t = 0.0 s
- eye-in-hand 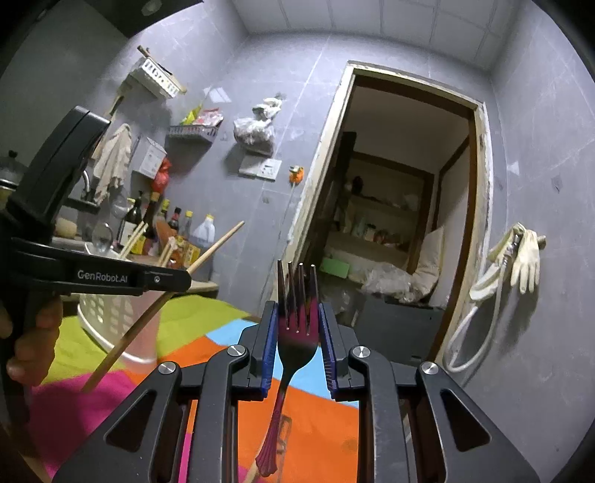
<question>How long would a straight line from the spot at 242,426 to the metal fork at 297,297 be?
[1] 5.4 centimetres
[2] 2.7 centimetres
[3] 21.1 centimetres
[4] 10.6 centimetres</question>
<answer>3</answer>
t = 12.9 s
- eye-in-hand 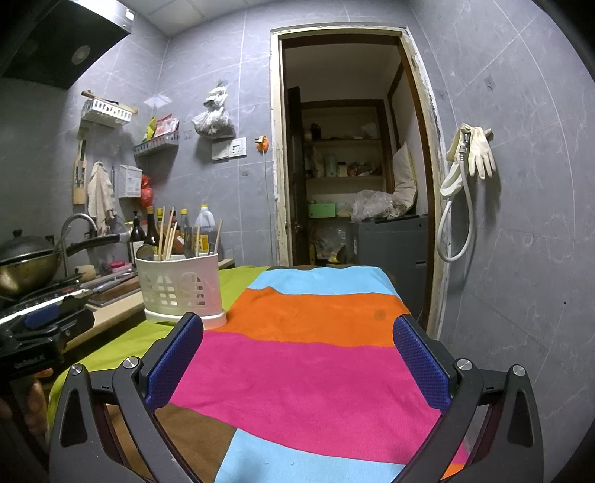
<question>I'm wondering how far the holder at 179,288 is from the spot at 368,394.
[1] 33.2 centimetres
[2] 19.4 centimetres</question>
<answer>1</answer>
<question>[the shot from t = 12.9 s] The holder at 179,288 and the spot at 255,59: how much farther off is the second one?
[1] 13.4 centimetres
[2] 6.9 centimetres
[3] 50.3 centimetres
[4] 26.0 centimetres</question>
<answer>3</answer>
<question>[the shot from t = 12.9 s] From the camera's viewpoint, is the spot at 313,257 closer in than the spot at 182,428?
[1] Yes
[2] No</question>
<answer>2</answer>
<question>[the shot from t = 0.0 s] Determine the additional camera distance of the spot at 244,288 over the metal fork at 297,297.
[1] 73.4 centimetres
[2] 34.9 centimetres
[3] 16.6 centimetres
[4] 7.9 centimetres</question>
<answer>1</answer>
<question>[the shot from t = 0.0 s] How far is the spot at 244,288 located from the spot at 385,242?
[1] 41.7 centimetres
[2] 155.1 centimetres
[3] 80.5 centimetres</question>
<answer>2</answer>
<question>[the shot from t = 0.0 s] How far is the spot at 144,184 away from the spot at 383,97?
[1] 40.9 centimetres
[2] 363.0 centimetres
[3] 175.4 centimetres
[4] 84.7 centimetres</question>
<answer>3</answer>
